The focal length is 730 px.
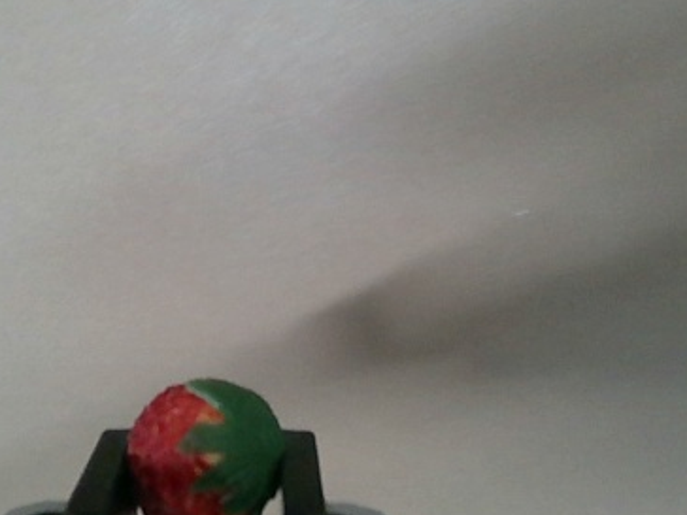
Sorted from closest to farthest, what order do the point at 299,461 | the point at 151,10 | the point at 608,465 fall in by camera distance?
the point at 299,461 < the point at 151,10 < the point at 608,465

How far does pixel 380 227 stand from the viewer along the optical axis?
0.700 ft

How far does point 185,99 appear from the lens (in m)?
0.21

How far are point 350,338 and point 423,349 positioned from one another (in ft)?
0.07

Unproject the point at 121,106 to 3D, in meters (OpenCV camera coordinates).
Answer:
(-0.068, -0.046, 0.215)

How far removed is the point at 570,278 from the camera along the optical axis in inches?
8.19

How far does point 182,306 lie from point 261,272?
31 mm

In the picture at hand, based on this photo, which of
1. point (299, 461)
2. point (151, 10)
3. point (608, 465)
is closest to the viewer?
point (299, 461)

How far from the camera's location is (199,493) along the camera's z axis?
0.419 feet

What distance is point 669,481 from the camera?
0.22 meters

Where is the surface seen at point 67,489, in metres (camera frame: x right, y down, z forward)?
(-0.104, 0.088, 0.270)

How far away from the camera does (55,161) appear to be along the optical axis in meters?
0.23

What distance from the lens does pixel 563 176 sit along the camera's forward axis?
0.20 m

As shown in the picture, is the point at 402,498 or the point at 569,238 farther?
the point at 402,498

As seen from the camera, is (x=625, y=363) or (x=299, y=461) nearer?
(x=299, y=461)

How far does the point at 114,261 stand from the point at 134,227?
0.01 metres

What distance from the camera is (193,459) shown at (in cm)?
12.8

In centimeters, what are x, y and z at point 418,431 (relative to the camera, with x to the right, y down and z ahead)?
(2.2, 5.3, 23.3)

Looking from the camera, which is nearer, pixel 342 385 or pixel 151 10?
pixel 151 10

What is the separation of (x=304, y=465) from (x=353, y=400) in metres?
0.09

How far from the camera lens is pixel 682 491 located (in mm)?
223

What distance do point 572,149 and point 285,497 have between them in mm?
118

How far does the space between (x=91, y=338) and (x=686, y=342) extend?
0.18 meters
